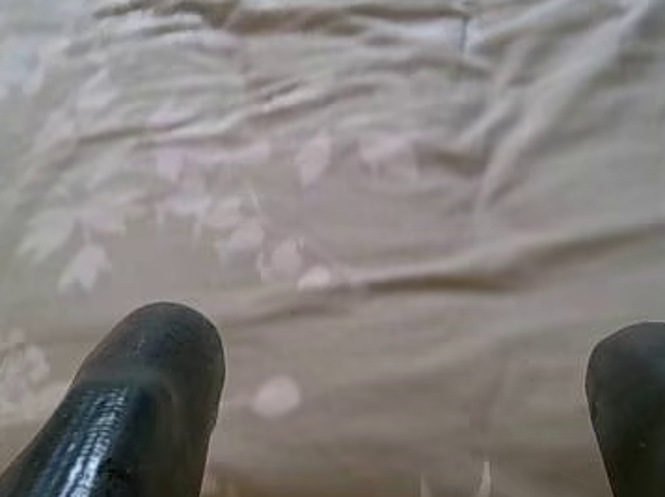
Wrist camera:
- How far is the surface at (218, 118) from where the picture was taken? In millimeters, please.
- The camera sees the surface at (218, 118) at a depth of 449 mm.
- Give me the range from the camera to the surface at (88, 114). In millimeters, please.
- The surface at (88, 114) appears at a camera distance of 476 mm.
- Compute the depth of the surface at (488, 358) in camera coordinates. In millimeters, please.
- From where the picture was taken, the surface at (488, 358) is about 320 mm away.
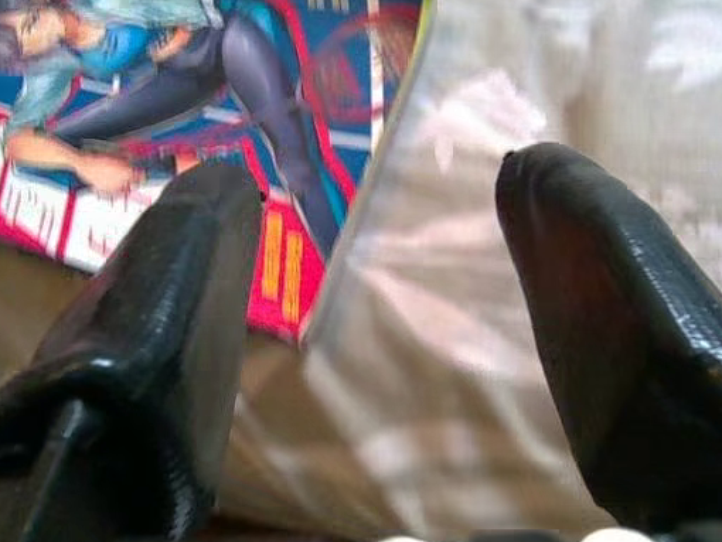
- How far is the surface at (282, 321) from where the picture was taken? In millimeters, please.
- The camera sees the surface at (282, 321) at a depth of 184 mm.
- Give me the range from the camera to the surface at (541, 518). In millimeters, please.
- The surface at (541, 518) appears at a camera distance of 182 mm.
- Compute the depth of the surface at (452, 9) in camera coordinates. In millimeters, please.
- From where the picture was taken, the surface at (452, 9) is about 232 mm away.
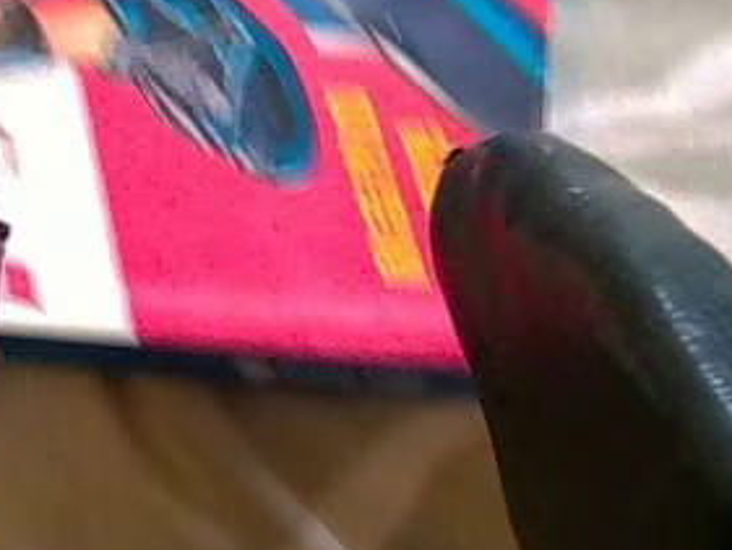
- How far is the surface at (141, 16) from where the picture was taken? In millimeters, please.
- The camera sees the surface at (141, 16) at a depth of 145 mm.
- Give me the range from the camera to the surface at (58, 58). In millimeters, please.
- The surface at (58, 58) appears at a camera distance of 142 mm.
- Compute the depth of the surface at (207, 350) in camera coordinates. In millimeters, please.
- From where the picture was taken, the surface at (207, 350) is about 130 mm away.
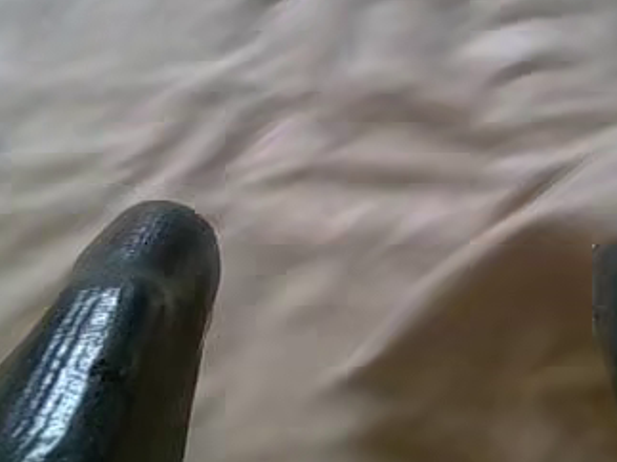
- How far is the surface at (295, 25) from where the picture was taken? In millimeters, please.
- The camera sees the surface at (295, 25) at a depth of 517 mm.
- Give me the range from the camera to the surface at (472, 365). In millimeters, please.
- The surface at (472, 365) appears at a camera distance of 308 mm.
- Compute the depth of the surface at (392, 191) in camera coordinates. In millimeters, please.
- From where the picture was taken, the surface at (392, 191) is about 416 mm away.
